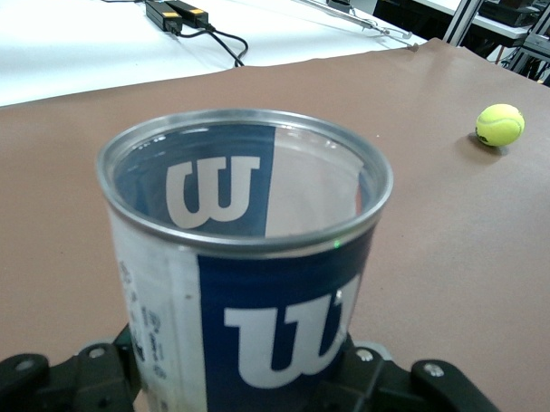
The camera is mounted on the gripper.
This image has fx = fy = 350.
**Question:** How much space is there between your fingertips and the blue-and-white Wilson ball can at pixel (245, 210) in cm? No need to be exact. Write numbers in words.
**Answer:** six centimetres

